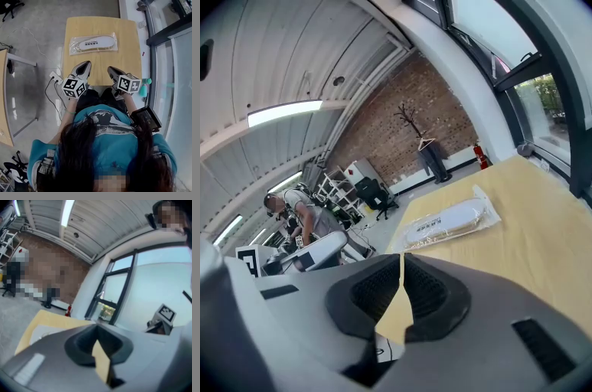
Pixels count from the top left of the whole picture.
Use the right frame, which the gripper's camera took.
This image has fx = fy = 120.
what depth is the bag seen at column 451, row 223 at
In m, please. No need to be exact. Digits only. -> 0.3
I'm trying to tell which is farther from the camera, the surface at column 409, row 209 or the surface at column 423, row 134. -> surface at column 423, row 134
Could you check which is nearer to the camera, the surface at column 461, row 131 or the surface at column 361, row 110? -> surface at column 461, row 131
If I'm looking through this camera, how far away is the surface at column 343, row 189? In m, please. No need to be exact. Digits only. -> 4.2
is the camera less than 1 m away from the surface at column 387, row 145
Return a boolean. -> false
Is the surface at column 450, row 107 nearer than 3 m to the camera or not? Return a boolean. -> true
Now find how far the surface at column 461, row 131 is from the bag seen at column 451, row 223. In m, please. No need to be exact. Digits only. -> 2.3
